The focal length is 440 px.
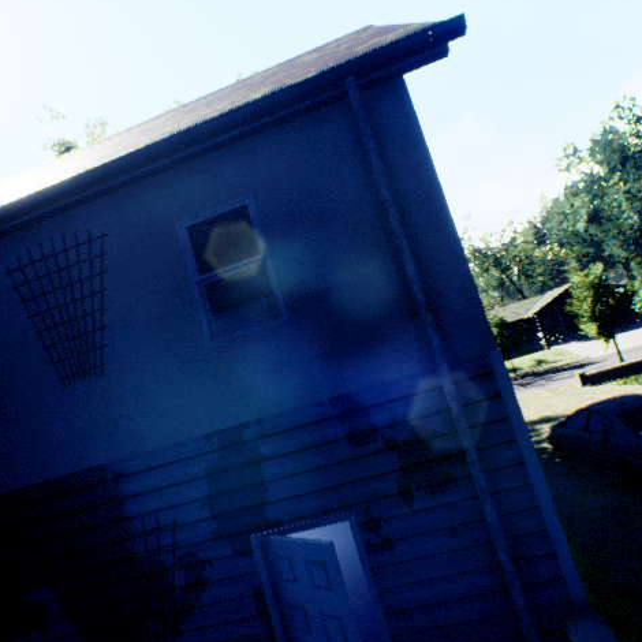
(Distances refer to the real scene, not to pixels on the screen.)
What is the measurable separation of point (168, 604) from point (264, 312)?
36.5 feet

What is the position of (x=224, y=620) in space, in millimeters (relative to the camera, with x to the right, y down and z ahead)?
(-1090, 3400, 4988)

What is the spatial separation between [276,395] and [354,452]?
1.08m

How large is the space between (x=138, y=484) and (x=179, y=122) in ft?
17.7

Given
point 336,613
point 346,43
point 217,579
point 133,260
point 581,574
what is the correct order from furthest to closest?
point 346,43
point 581,574
point 133,260
point 217,579
point 336,613

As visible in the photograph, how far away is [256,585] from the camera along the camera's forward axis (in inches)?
195

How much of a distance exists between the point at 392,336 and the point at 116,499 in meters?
3.87

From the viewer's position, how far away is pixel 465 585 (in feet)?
14.8

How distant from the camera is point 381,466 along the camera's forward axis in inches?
187

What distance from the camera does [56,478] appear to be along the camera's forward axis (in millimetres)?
5540

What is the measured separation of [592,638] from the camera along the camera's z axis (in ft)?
12.7

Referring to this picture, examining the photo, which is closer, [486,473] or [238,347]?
[486,473]

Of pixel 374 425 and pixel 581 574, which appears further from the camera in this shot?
pixel 581 574

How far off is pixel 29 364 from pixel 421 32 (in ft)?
20.1

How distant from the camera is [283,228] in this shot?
514 cm

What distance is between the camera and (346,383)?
16.0ft

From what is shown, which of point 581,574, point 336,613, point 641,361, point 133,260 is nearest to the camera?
point 336,613

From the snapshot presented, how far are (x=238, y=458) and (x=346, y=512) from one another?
1.37 m

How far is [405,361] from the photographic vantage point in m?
4.77

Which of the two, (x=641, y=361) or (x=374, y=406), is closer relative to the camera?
(x=374, y=406)

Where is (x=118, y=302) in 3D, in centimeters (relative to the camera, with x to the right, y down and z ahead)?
(-254, -24, 552)

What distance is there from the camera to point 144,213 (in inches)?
218

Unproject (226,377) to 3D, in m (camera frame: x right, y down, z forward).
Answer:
(-1.12, 0.66, 5.17)
